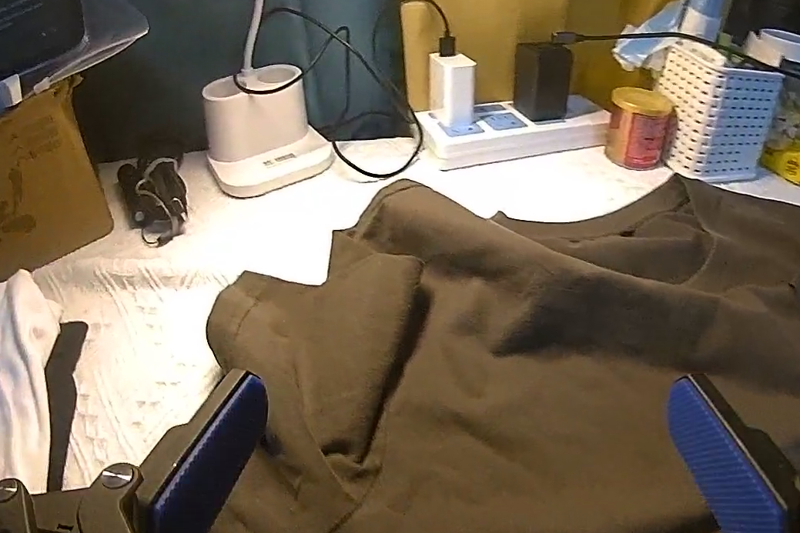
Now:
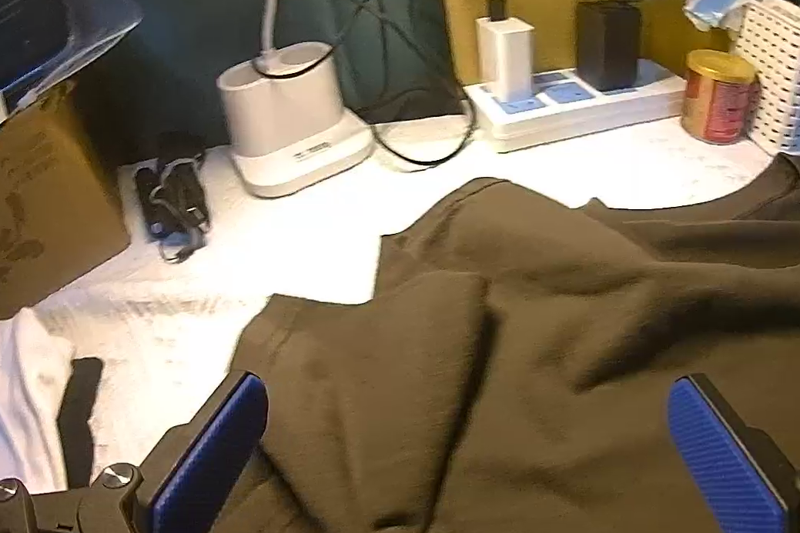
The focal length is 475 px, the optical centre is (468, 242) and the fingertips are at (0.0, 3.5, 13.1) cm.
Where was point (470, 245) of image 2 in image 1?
[400, 234]
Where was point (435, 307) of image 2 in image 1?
[376, 280]
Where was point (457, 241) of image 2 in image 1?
[390, 230]
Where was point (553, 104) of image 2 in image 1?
[490, 130]
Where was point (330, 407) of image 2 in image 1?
[289, 357]
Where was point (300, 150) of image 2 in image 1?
[269, 158]
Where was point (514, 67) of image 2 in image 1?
[458, 97]
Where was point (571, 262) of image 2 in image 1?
[486, 251]
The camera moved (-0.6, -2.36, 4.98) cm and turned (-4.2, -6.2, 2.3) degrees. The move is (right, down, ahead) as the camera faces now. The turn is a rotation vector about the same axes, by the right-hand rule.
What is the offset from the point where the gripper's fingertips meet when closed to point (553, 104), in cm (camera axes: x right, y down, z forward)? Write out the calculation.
Same point in image 1: (490, 130)
Lens distortion: too large to triangulate
Depth by eye ≈ 33.5 cm
Right of the camera ≈ 6.2 cm
Down from the camera ≈ -10.2 cm
From the fingertips = (right, down, depth) - fingertips = (6.2, -10.2, 33.5) - (0.0, 3.5, 13.1) = (6.2, -13.7, 20.4) cm
Would closing now pinch that exact spot? no
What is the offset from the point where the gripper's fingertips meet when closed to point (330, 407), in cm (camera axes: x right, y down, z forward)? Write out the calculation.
Same point in image 1: (289, 357)
Lens distortion: large, but it has little effect on this depth
Without the rotation = (289, 357) rotated by (4.2, 6.2, -2.3) degrees = (352, 323)
Disparity in y = 323 - 407 = -84 px
Pixels from centre = 323 - 242 = 81 px
Depth = (focal length * move down - pixels from centre * move ahead) / disparity = (475 * (-2.36) - 81 * 4.98) / (-84) = (-1121 - 403.38) / (-84) = -1524.38 / (-84) = 18.1 cm
Right of the camera ≈ -5.6 cm
Down from the camera ≈ 6.8 cm
From the fingertips = (right, down, depth) - fingertips = (-5.6, 6.8, 18.1) - (0.0, 3.5, 13.1) = (-5.6, 3.3, 5.0) cm
Would closing now pinch that exact spot? no
